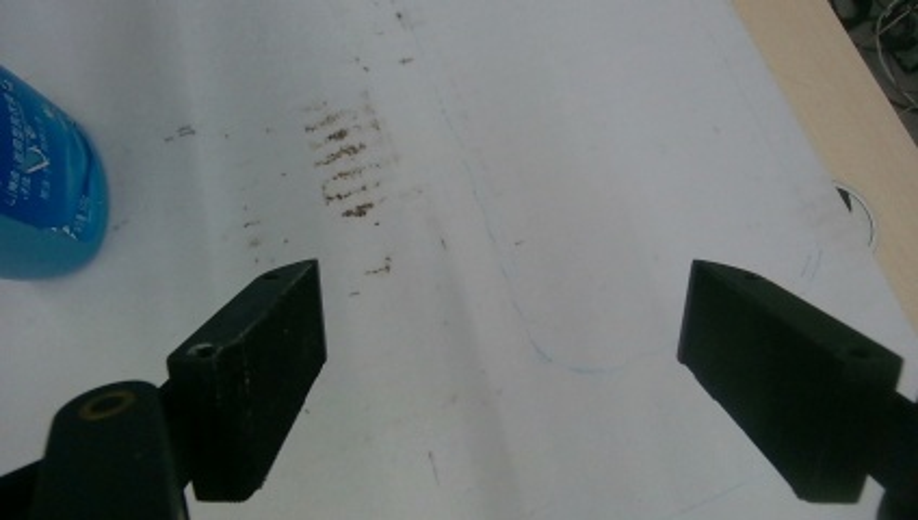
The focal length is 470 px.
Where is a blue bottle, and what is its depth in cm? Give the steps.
Location: (53, 178)
Edges: (54, 107), (54, 274)
Apparent size = 274 − 107 = 167 px
Physical size ≈ 7.7 cm
Depth = focal length × physical size / apparent size = 470 × 7.7 / 167 = 21.7 cm
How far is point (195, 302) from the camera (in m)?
0.23
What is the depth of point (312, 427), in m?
0.22
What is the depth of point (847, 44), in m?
0.32
